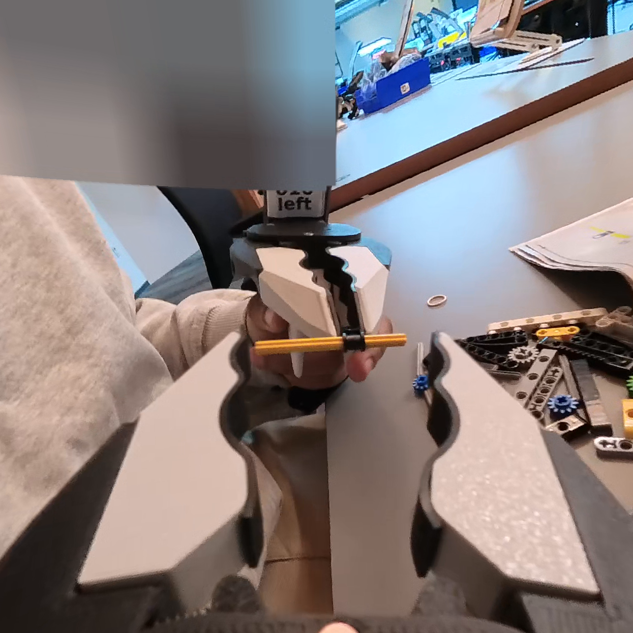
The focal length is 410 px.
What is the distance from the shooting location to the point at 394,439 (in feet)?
0.777

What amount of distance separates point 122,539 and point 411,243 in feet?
1.559

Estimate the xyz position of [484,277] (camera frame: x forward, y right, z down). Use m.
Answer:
(0.356, 0.149, -0.031)

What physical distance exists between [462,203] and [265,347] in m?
0.475

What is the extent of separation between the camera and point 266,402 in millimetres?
336

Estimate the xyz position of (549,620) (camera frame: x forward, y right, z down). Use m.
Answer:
(0.050, 0.032, 0.042)

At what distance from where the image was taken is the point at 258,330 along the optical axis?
0.849 feet

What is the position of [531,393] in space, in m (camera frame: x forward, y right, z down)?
(0.212, 0.118, 0.043)

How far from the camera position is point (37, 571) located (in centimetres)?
6.0

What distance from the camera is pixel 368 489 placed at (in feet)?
0.696

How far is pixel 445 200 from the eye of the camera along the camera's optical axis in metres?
0.588

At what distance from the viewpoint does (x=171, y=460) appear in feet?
0.264

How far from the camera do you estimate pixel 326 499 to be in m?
0.230

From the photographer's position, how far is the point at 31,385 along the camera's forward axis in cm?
21.7
